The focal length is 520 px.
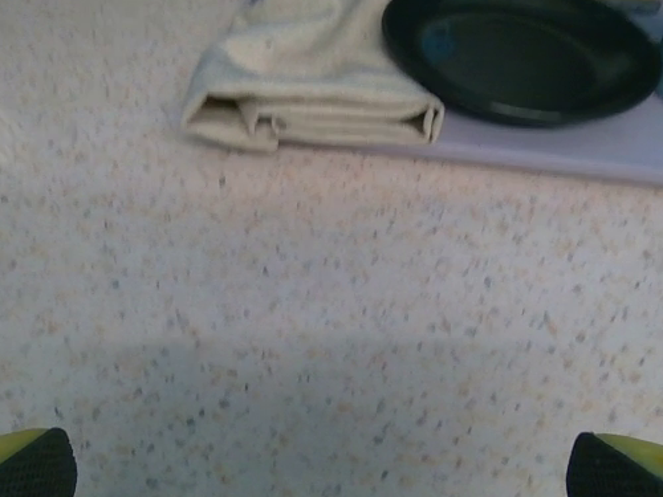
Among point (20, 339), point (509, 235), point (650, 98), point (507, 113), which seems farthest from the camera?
point (650, 98)

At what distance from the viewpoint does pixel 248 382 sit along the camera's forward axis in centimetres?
17.9

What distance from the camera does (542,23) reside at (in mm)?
322

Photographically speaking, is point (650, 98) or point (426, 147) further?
point (650, 98)

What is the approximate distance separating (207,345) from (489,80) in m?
0.205

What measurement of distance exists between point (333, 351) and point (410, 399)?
0.032 metres

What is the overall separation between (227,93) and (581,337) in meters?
0.171

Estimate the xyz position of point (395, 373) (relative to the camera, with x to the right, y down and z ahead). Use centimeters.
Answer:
(2.3, 4.5, 18.4)

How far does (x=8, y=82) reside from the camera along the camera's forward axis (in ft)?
0.958

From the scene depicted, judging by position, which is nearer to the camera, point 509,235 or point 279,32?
point 509,235

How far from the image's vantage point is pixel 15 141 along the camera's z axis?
0.850 feet

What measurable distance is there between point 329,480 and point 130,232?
13.4cm

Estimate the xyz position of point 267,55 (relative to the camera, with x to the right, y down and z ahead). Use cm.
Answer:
(-3.1, -9.2, 24.8)

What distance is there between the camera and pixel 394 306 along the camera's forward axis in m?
0.202

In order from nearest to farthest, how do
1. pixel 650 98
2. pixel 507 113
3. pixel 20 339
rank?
pixel 20 339, pixel 507 113, pixel 650 98

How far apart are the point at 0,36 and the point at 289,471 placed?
329 mm

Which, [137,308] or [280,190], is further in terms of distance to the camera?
[280,190]

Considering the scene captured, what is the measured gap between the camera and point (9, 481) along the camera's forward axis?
7.2 cm

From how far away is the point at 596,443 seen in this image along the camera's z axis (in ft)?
0.279

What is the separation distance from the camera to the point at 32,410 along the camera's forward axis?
0.556ft

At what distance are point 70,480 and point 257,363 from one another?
0.097m

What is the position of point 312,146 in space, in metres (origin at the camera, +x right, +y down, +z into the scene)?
(-0.010, -0.051, 0.262)

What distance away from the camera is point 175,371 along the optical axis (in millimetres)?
181
